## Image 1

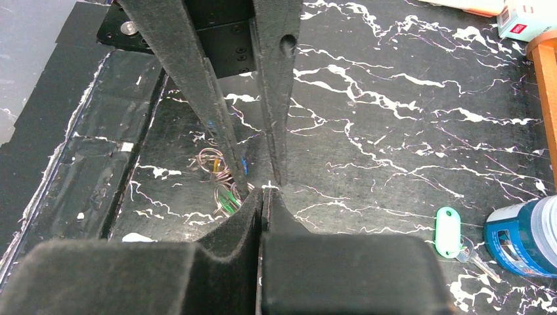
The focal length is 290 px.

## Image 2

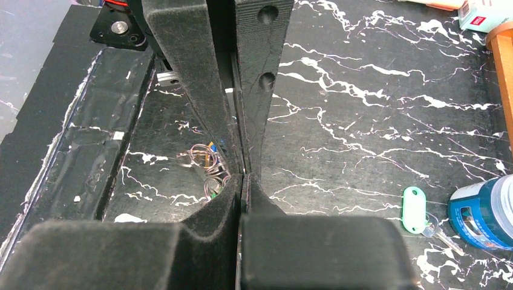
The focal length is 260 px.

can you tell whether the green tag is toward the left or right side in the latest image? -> right
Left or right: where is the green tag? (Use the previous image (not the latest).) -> right
